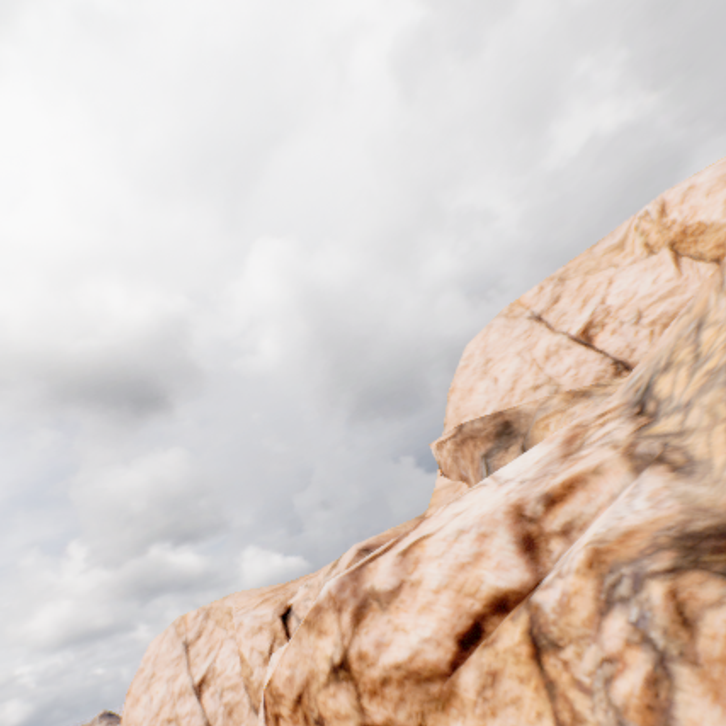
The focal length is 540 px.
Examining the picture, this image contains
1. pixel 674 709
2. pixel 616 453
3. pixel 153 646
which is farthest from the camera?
pixel 153 646

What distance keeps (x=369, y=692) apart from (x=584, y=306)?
29906 millimetres

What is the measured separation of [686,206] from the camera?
101ft

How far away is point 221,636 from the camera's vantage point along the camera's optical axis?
137 feet

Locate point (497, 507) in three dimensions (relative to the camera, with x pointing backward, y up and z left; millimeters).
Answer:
(-12705, -3432, -3037)

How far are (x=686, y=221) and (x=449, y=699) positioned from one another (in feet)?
92.1

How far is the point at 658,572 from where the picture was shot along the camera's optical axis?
29.3 feet

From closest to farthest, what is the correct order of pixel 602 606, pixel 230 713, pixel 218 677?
1. pixel 602 606
2. pixel 230 713
3. pixel 218 677

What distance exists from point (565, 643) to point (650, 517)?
8.79 ft

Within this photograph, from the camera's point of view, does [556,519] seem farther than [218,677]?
No

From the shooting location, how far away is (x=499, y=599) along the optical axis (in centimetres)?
1163

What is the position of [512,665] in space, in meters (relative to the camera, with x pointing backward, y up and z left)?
(-10.19, -5.85, -2.84)

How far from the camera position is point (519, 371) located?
1455 inches

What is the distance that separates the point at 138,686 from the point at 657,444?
4923cm

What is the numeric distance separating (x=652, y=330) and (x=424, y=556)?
78.4 ft

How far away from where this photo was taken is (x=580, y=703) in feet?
30.0

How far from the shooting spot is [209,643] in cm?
4245

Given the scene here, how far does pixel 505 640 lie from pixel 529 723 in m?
1.45

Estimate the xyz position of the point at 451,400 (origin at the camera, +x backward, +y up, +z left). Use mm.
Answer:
(-39979, -3016, -6098)

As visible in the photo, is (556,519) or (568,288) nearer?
(556,519)

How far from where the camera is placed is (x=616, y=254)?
120ft

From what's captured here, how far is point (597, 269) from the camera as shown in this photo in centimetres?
3736
